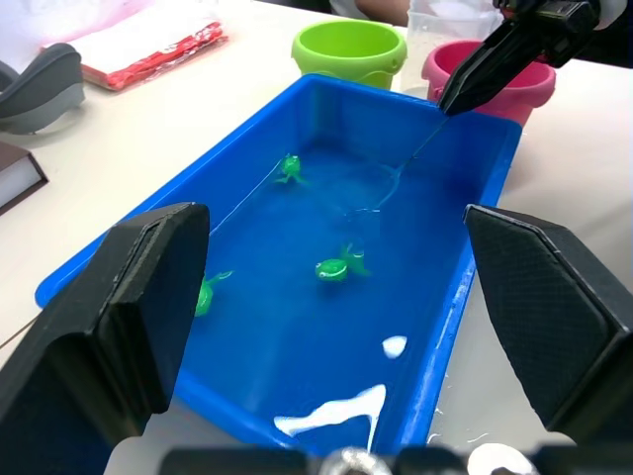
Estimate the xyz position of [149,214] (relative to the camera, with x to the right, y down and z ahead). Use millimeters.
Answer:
(-33, -4, 78)

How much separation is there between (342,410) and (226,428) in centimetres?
7.1

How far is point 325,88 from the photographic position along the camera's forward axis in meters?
0.33

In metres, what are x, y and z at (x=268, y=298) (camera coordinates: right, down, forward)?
(-0.028, 0.042, 0.247)

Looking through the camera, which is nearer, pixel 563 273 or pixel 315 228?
pixel 563 273

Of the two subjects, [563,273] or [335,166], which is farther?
[335,166]

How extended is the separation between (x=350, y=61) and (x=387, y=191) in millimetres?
120

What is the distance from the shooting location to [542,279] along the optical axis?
0.220 ft

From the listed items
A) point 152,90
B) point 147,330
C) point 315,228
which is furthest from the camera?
point 152,90

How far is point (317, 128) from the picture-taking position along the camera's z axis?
1.171ft

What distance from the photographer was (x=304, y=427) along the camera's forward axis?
0.19 m

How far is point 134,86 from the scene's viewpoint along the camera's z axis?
515 millimetres

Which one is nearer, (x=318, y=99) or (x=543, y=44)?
(x=543, y=44)

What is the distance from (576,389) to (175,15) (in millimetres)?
726

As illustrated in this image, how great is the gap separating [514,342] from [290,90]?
291mm

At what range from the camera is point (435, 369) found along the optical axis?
16.0 cm

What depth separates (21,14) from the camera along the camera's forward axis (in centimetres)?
53.9

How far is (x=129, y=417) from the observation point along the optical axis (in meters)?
0.06

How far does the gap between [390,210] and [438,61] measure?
15.1 cm

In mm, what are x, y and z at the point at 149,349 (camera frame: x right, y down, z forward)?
(-26, 19, 61)

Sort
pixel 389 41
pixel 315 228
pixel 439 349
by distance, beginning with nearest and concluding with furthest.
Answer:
pixel 439 349, pixel 315 228, pixel 389 41

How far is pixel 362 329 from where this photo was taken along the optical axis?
0.23 meters

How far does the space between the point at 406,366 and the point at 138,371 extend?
0.18m
